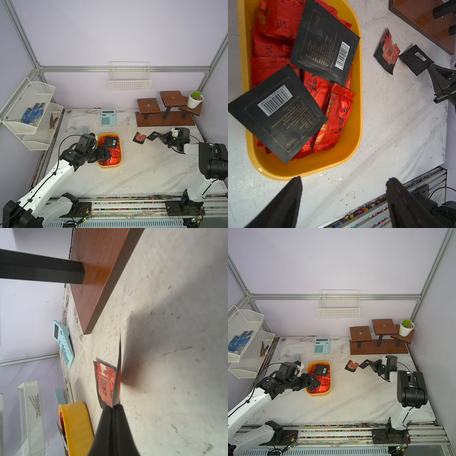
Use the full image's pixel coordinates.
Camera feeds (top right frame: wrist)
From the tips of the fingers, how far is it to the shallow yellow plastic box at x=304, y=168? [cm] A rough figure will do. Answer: 11cm
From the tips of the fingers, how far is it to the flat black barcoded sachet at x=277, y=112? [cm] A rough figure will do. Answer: 11cm
